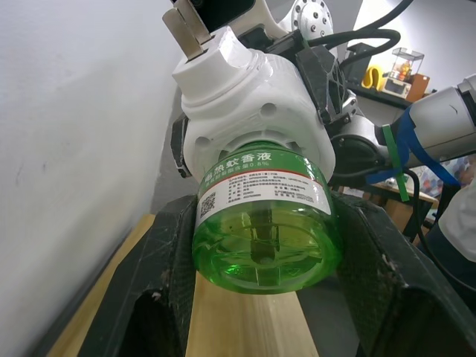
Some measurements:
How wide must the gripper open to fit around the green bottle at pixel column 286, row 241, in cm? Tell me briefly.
About 3.7 centimetres across.
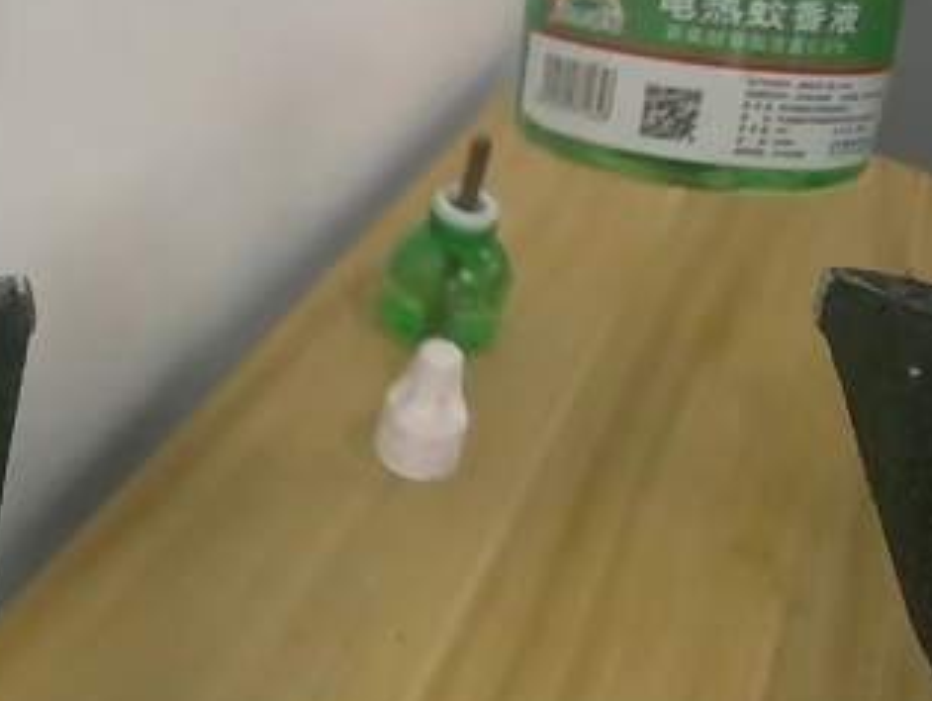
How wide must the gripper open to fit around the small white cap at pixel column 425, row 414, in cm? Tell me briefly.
About 2.4 centimetres across.
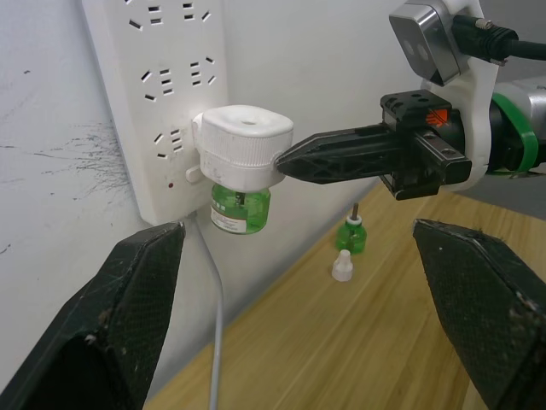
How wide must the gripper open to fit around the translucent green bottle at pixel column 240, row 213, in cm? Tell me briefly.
About 3.8 centimetres across.
